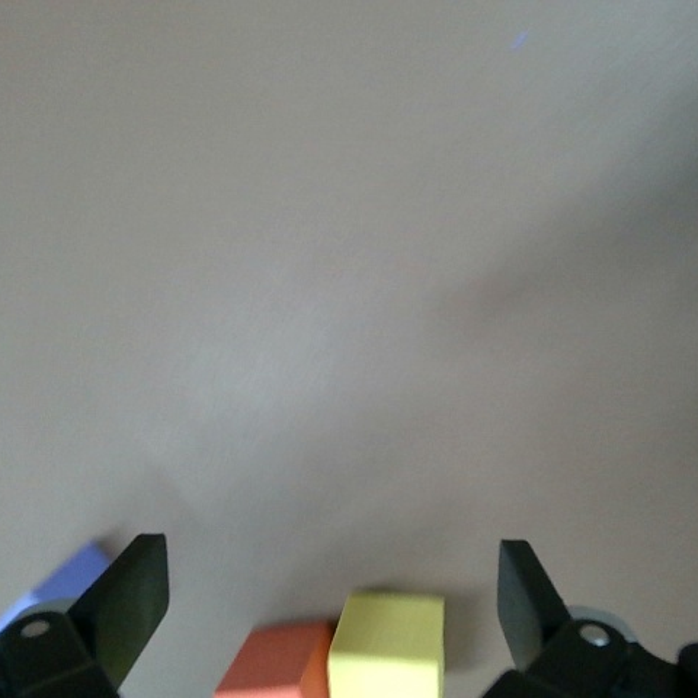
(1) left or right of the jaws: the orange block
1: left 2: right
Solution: 1
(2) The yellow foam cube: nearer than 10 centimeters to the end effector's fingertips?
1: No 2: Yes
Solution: 1
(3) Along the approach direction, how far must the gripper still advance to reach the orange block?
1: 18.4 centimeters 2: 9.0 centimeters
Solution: 1
